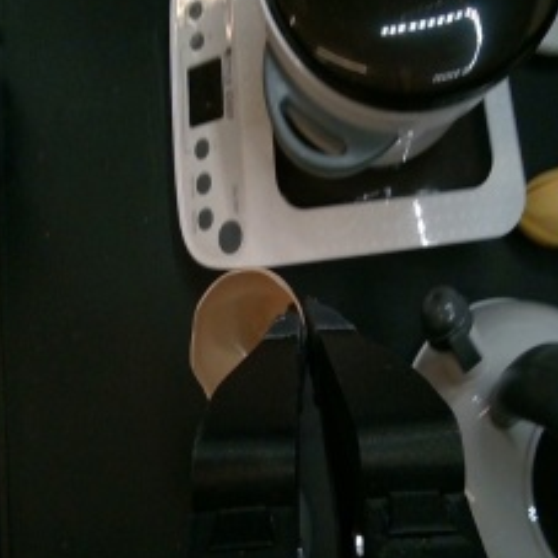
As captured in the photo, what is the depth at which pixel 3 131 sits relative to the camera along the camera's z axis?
0.792 feet

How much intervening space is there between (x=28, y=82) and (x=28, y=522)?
0.197 m

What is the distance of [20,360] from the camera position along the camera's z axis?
21.8 cm

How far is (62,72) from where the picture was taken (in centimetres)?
24.5

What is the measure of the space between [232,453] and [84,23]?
0.854ft

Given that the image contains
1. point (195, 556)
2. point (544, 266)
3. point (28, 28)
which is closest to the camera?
point (195, 556)

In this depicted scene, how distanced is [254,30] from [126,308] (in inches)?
5.40

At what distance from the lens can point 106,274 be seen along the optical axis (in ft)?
0.729

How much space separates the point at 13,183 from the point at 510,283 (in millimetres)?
290

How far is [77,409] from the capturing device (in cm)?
21.1

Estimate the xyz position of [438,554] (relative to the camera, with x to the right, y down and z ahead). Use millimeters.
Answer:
(27, 35, 65)

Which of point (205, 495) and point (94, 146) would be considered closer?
point (205, 495)

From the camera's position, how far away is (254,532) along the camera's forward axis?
0.069m

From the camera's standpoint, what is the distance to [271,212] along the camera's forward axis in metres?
0.201

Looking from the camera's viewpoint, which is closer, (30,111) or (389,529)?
(389,529)

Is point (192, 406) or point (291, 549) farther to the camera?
point (192, 406)

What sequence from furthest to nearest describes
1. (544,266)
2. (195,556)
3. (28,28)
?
(28,28)
(544,266)
(195,556)

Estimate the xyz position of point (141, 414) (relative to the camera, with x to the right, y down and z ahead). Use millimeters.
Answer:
(-74, 55, 209)

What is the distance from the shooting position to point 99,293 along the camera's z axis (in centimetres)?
22.1

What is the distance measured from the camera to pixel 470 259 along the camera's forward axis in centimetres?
20.3

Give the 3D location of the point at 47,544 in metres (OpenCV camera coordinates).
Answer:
(-0.121, 0.104, 0.201)

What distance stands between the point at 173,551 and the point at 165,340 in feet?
0.267

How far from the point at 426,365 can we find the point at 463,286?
40 millimetres
